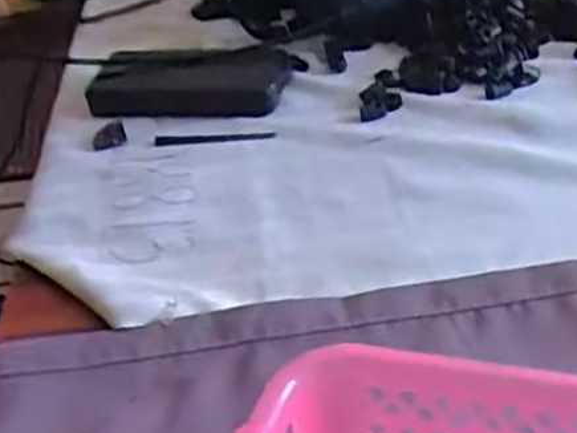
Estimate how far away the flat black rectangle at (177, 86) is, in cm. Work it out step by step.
Endpoints: (89, 82), (289, 81)
Physical size ≈ 16.6 cm
Apparent size = sqrt((289 - 89)^2 + (82 - 81)^2) = 200 px
Focal length ≈ 880 px
Distance from the camera = focal length * physical size / apparent size = 880 * 16.6 / 200 = 73.0 cm
